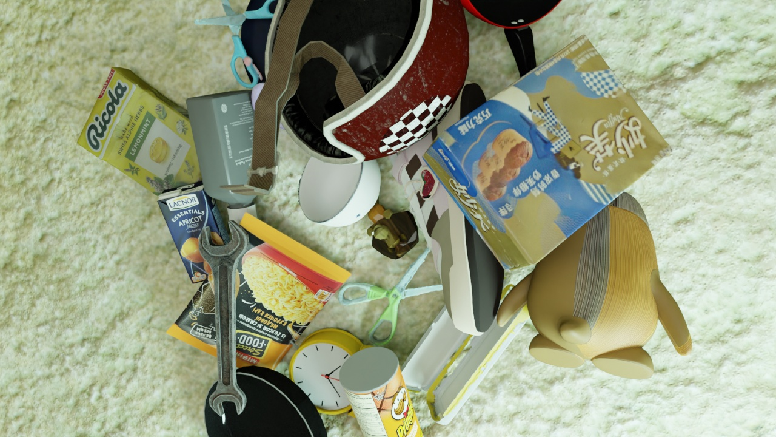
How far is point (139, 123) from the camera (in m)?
0.73
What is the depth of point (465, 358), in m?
0.67
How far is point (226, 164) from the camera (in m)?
0.69
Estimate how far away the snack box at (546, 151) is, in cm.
57.7
